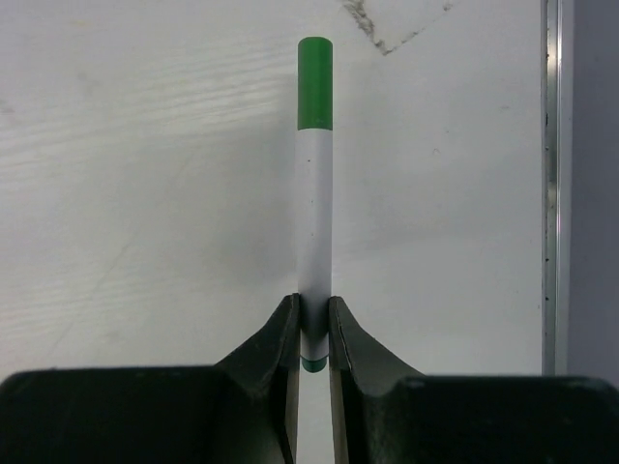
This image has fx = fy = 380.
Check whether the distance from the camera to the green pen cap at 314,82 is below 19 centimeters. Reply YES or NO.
YES
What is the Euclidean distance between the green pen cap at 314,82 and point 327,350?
9.5 centimeters
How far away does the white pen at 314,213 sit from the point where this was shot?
13.5 centimeters
